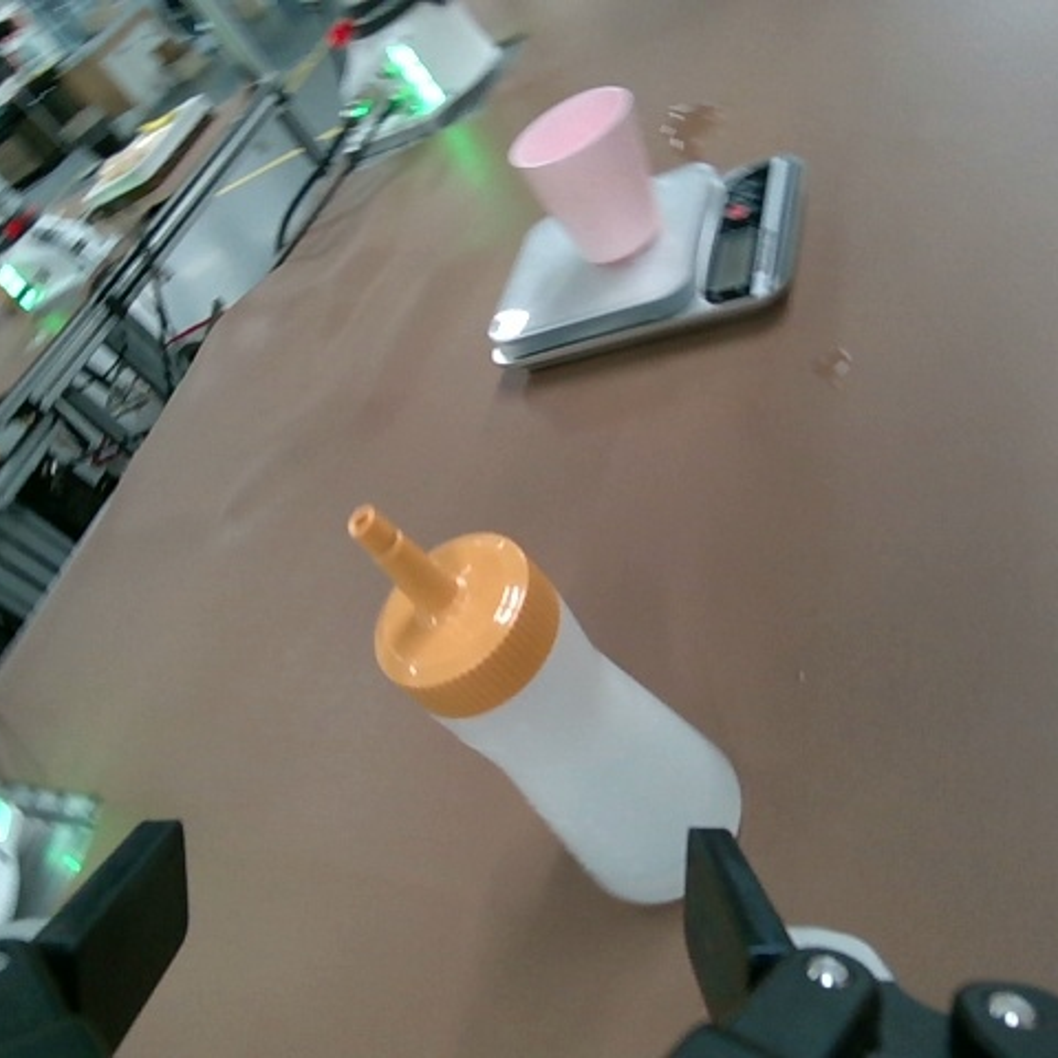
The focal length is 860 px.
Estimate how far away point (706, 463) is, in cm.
45.3
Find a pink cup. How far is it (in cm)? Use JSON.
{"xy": [578, 155], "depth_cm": 48.4}
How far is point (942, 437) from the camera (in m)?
0.39
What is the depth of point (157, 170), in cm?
179.0
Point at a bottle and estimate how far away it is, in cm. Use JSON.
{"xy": [481, 640], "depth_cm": 21.7}
